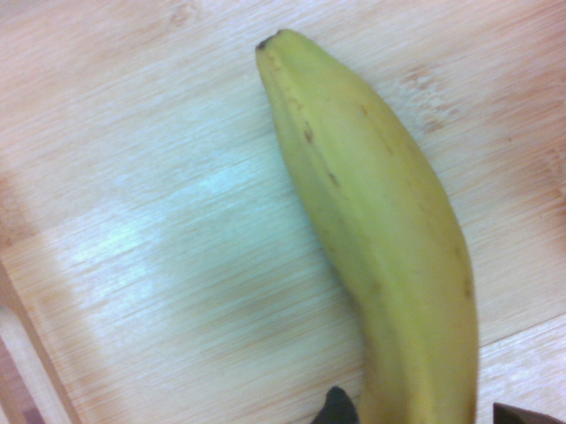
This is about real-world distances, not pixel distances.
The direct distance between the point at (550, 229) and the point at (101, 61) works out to 15.5 centimetres.
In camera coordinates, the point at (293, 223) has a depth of 17.6 centimetres.
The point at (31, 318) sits 17.8 centimetres from the camera.
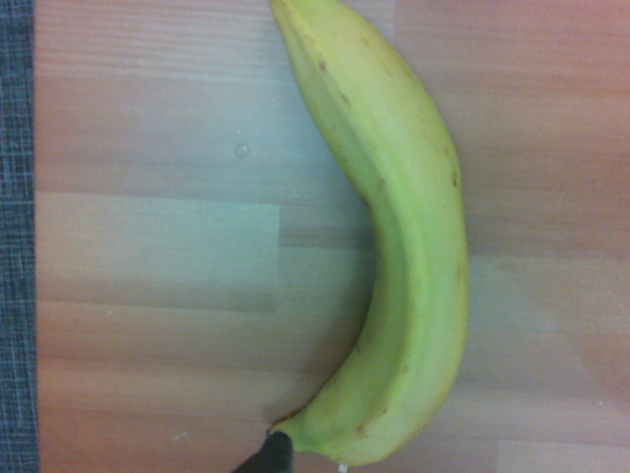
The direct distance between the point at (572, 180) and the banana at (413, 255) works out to 7.5 centimetres.
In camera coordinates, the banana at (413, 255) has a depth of 18.0 centimetres.
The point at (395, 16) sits 21.1 centimetres from the camera.
